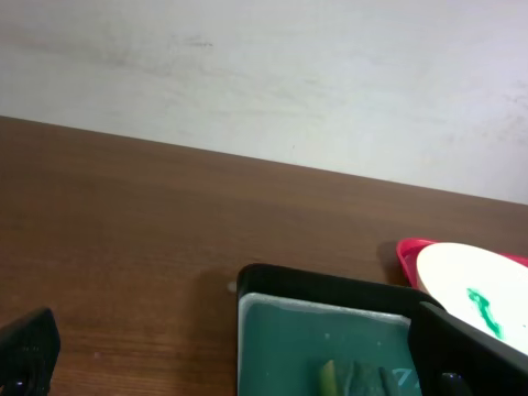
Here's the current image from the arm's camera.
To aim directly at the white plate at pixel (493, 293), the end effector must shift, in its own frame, down.
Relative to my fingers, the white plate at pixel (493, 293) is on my right.
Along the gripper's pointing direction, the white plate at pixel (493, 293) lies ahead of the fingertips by 10.0 inches.
